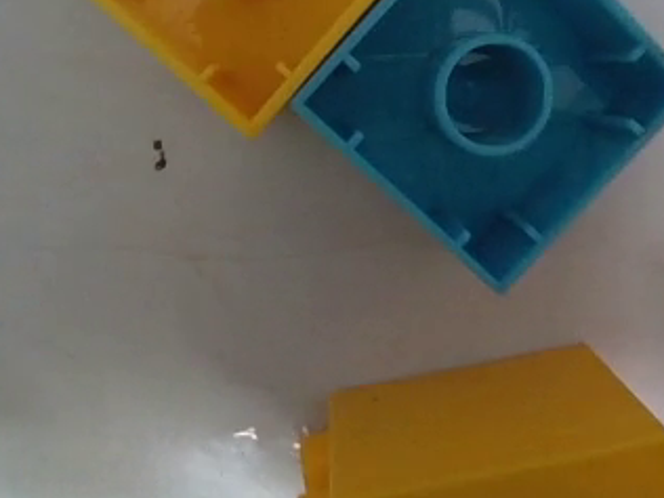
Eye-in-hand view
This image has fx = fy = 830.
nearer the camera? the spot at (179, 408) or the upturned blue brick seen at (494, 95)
The upturned blue brick seen at (494, 95)
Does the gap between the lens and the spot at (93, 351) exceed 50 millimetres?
Yep
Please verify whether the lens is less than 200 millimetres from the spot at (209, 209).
Yep
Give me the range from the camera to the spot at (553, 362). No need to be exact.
113 millimetres
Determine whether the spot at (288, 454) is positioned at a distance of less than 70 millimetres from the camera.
Nope
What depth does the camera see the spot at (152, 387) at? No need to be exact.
118 millimetres
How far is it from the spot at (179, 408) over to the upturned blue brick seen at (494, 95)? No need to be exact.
61 millimetres
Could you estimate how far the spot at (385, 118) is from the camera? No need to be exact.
102 millimetres
